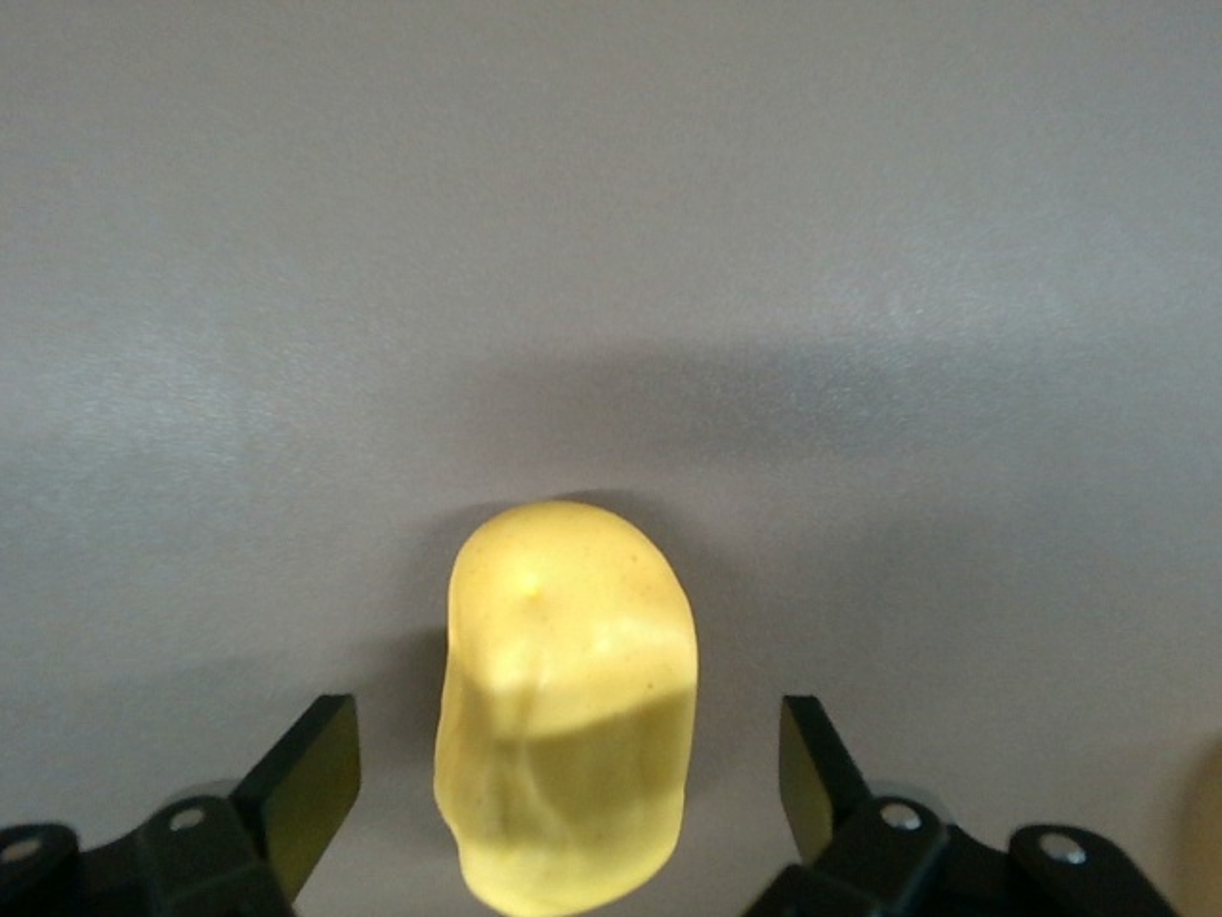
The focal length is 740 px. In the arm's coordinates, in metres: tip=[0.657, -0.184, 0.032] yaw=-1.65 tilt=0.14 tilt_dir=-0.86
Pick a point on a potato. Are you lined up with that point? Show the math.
Potato: pixel (568, 703)
Where the gripper would land: (569, 746)
Gap right in the picture ~ 0.000 m
Gap up in the picture ~ 0.015 m
Picture right, in the arm's axes = (cos(yaw), sin(yaw)) = (cos(-1.65), sin(-1.65)) = (-0.079, -0.997)
Picture up, in the arm's axes = (-sin(yaw), cos(yaw)) = (0.997, -0.079)
Move = gap right * picture right + gap up * picture up = 0.000 * (-0.079, -0.997) + 0.015 * (0.997, -0.079) = (0.015, -0.001) m
Target = tip + move = (0.657, -0.184) + (0.015, -0.001) = (0.672, -0.185) m
Length of the move = sqrt(0.015**2 + (-0.001)**2) = 0.015 m
Lined up (within 0.02 m)? 0.015 < 0.02, so yes
